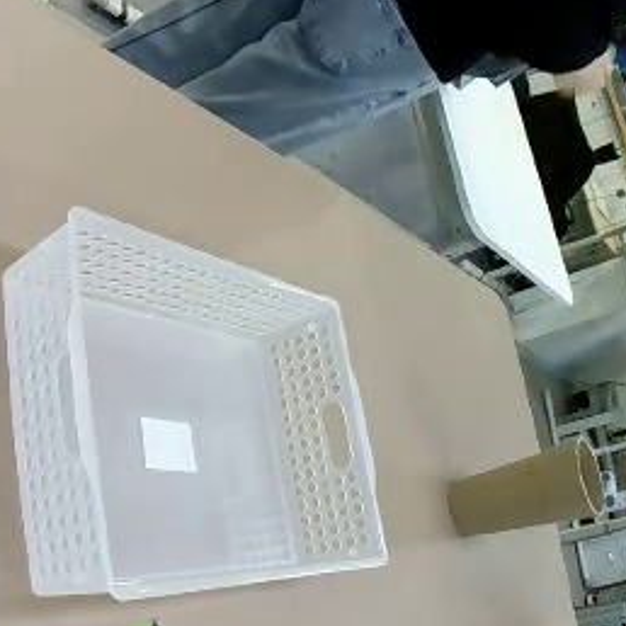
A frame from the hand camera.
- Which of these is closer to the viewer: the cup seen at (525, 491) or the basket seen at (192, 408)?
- The basket is the nearer one.
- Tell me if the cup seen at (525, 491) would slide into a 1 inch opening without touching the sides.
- no
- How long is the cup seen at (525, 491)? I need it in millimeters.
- close to 171 millimeters
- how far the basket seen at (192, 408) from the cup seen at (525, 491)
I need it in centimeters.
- Approximately 44 centimeters.
